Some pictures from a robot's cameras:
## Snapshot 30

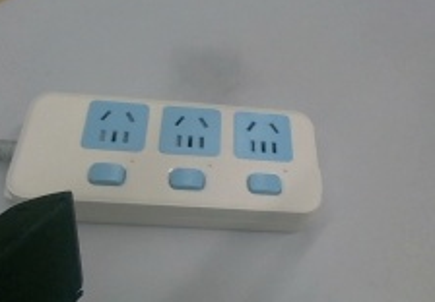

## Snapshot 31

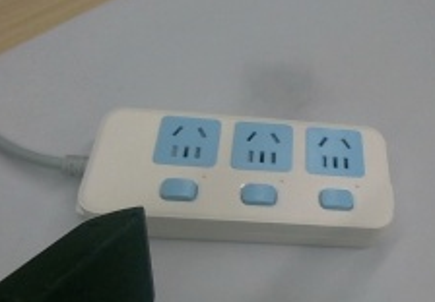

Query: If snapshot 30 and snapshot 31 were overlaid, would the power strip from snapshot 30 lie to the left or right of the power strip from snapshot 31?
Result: left
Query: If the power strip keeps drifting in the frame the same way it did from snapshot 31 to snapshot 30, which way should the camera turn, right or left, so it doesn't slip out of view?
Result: left
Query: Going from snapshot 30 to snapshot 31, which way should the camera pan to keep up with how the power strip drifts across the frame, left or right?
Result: right
